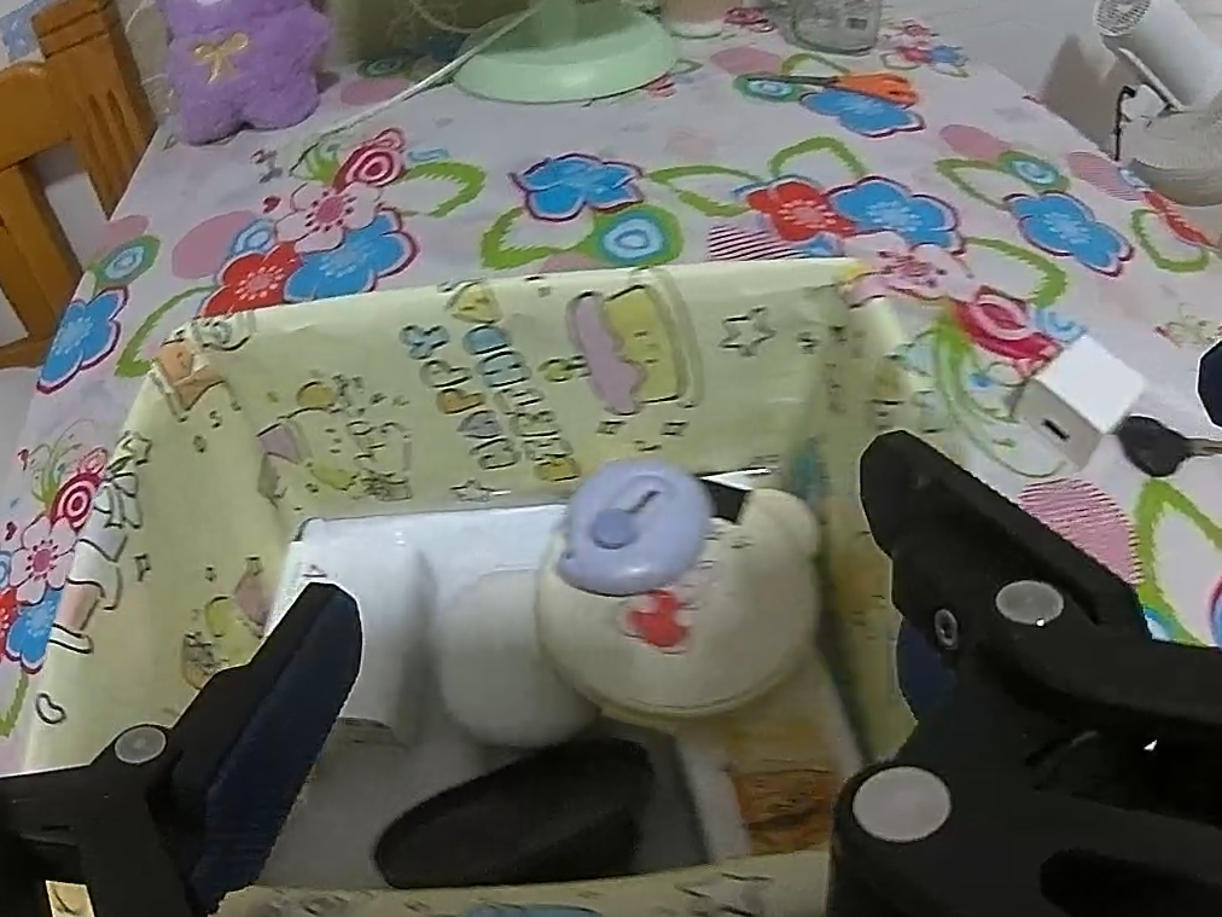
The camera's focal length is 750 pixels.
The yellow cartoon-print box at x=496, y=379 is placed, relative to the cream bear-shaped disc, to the left in this shot.
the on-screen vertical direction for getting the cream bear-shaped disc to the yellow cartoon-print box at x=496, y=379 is up
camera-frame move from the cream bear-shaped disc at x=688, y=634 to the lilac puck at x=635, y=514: 1 cm left, 3 cm up and 1 cm forward
